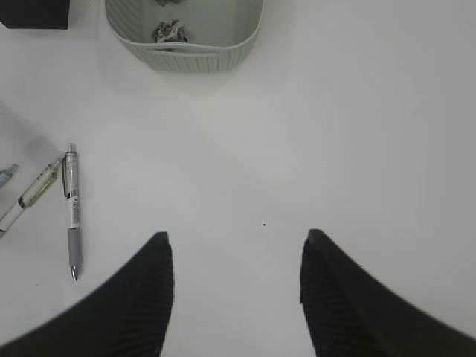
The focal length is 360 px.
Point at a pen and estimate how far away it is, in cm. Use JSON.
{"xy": [70, 161], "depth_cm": 40.8}
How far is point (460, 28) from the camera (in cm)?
44.2
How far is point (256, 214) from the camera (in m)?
0.413
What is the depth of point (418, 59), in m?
0.437
